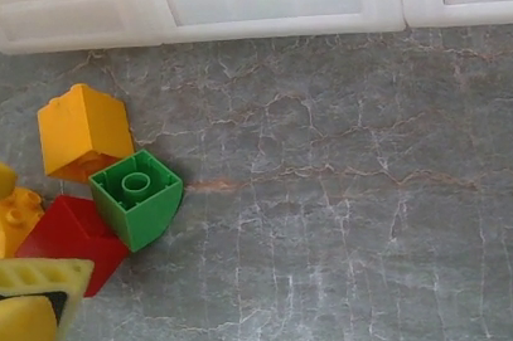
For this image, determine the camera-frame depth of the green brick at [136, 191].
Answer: It's 23.0 centimeters away.
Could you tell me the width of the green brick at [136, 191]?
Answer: Probably around 3.9 centimeters.
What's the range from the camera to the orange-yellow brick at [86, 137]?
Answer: Looks like 23.9 centimeters.
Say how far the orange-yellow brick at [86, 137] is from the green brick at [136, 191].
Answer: Close to 3.9 centimeters.
